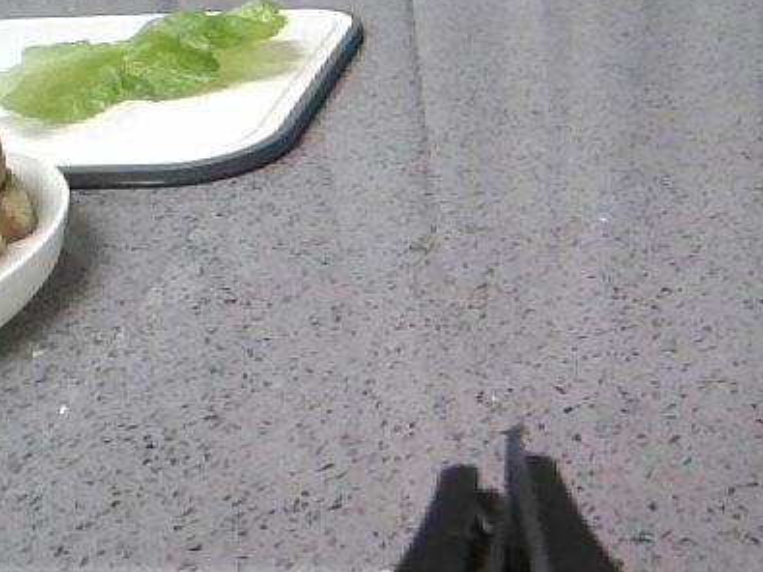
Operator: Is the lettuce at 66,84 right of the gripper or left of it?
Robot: Left.
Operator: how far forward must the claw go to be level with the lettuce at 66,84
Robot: 33.9 cm.
